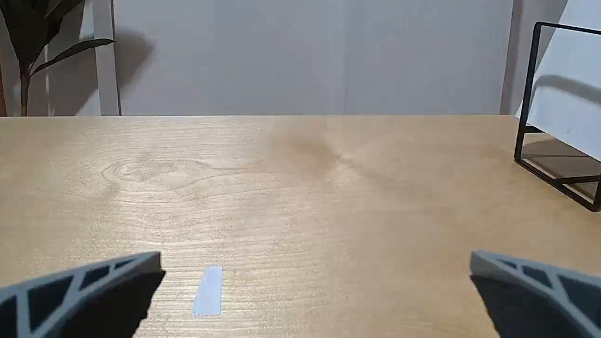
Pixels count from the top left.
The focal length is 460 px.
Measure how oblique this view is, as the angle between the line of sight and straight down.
67 degrees.
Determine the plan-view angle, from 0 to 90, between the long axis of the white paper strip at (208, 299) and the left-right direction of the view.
89 degrees.
